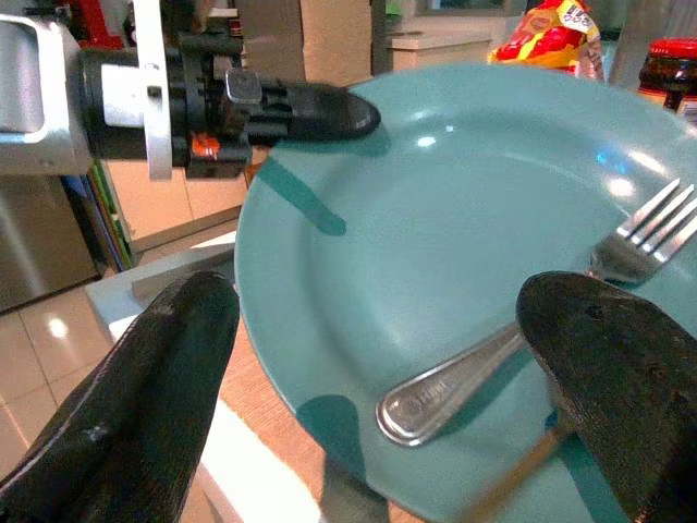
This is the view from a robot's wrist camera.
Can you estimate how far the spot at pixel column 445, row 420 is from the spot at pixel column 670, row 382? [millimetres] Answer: 79 millimetres
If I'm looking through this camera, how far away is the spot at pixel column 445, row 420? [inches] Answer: 5 inches
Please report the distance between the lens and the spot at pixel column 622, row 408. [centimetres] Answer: 7 centimetres
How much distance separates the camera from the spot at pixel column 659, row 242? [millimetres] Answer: 171 millimetres
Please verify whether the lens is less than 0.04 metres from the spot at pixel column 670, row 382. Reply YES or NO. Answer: NO
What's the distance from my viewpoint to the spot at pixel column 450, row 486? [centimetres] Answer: 11 centimetres
